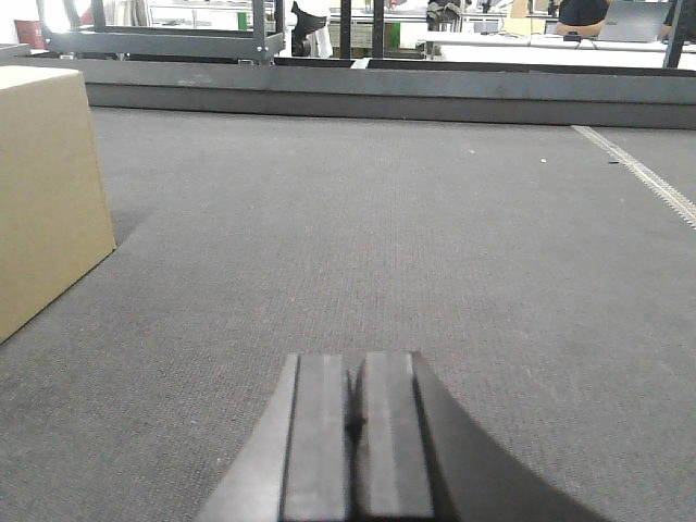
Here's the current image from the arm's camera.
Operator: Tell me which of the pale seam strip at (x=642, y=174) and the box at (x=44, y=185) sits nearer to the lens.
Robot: It looks like the box is nearer.
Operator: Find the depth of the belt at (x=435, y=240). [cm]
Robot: 49.7 cm, roughly.
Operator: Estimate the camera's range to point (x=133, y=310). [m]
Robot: Roughly 0.389 m from the viewpoint.
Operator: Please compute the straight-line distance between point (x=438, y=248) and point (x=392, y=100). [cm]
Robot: I'd say 49.0 cm.
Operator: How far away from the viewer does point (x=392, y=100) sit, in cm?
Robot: I'd say 90.7 cm.
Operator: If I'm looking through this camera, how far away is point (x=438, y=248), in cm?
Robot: That's 48.3 cm.
